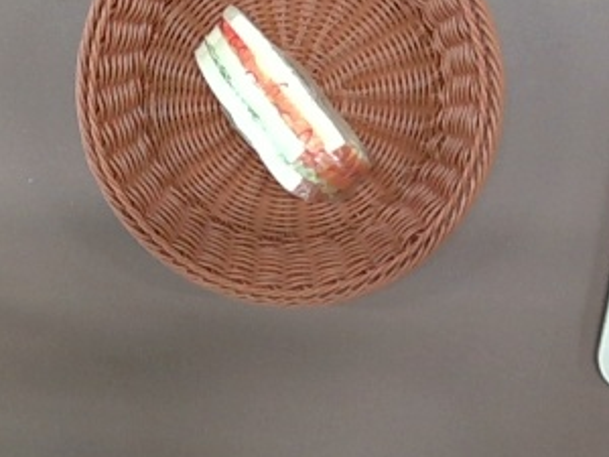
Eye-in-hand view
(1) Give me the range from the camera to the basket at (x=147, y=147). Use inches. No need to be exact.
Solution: 23 inches.
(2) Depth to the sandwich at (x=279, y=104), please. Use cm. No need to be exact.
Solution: It's 50 centimetres away.
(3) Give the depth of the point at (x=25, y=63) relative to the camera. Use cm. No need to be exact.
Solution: That's 60 centimetres.
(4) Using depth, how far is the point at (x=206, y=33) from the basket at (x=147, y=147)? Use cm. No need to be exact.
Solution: 9 centimetres
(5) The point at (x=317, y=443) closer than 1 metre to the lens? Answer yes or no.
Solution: yes
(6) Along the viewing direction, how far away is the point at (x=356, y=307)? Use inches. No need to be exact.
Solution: The camera is 25 inches from the point at (x=356, y=307).
